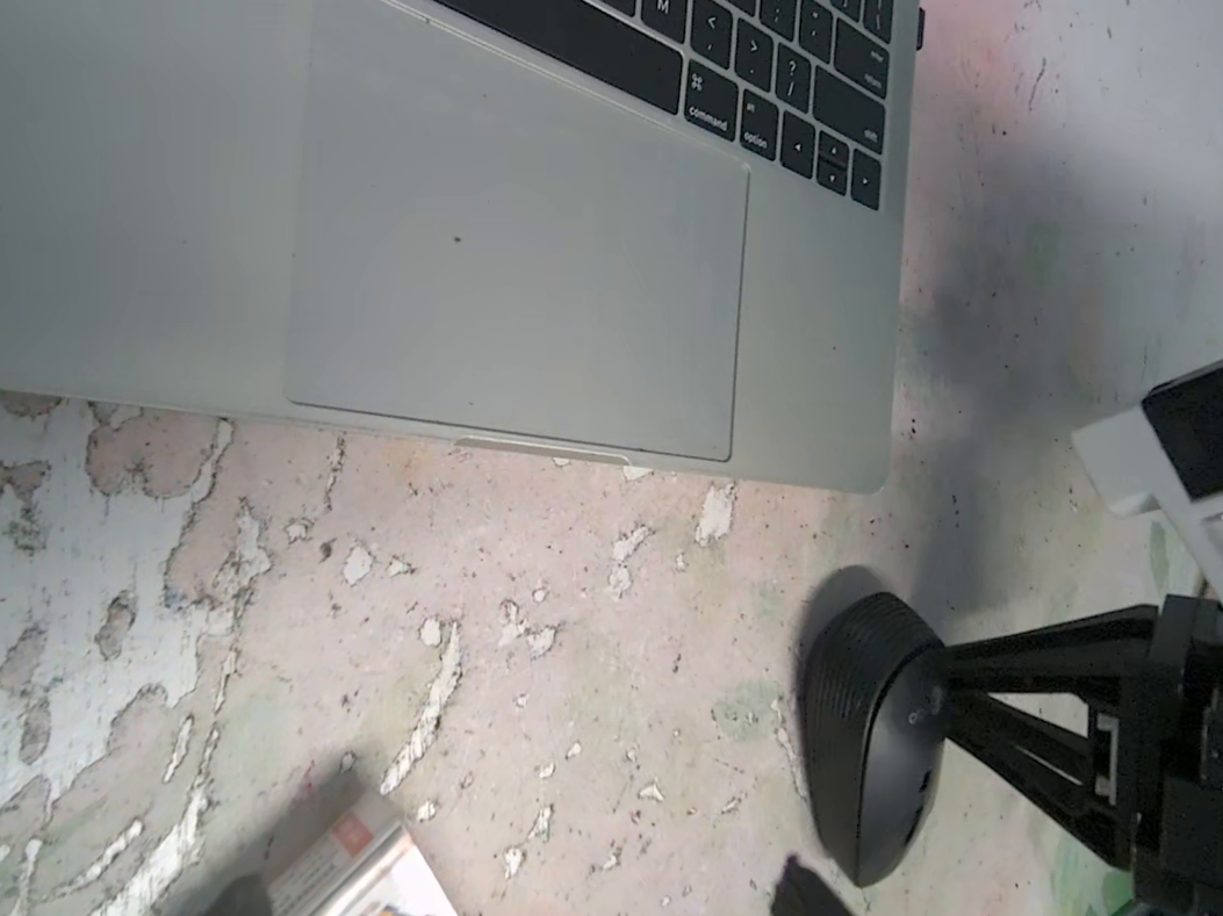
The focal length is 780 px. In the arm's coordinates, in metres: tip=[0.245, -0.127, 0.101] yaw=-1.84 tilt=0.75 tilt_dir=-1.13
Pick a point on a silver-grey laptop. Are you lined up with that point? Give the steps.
Silver-grey laptop: at (317, 56)
Where the gripper would land if lowered vertically: (280, 691)
Gap right in the image ~ 0.003 m
Gap up in the image ~ 0.123 m
Image right, in the arm's axes = (cos(yaw), sin(yaw)) = (cos(-1.84), sin(-1.84)) = (-0.266, -0.964)
Image up, in the arm's axes = (-sin(yaw), cos(yaw)) = (0.964, -0.266)
Move = gap right * image right + gap up * image up = 0.003 * (-0.266, -0.964) + 0.123 * (0.964, -0.266) = (0.118, -0.036) m
Target = tip + move = (0.245, -0.127) + (0.118, -0.036) = (0.363, -0.163) m
Distance to move = sqrt(0.118**2 + (-0.036)**2) = 0.123 m
Lined up (within 0.02 m)? 0.123 >= 0.02, so no
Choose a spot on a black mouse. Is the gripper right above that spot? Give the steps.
Black mouse: at (875, 670)
Where the gripper would land if lowered vertically: (280, 691)
Gap right in the image ~ 0.191 m
Gap up in the image ~ -0.022 m (measured in the arm's xy plane; from this camera angle, the point appears above the landing spot)
Image right, in the arm's axes = (cos(yaw), sin(yaw)) = (cos(-1.84), sin(-1.84)) = (-0.266, -0.964)
Image up, in the arm's axes = (-sin(yaw), cos(yaw)) = (0.964, -0.266)
Move = gap right * image right + gap up * image up = 0.191 * (-0.266, -0.964) + (-0.022) * (0.964, -0.266) = (-0.072, -0.178) m
Target = tip + move = (0.245, -0.127) + (-0.072, -0.178) = (0.173, -0.305) m
Distance to move = sqrt((-0.072)**2 + (-0.178)**2) = 0.192 m
Lined up (within 0.02 m)? 0.192 >= 0.02, so no
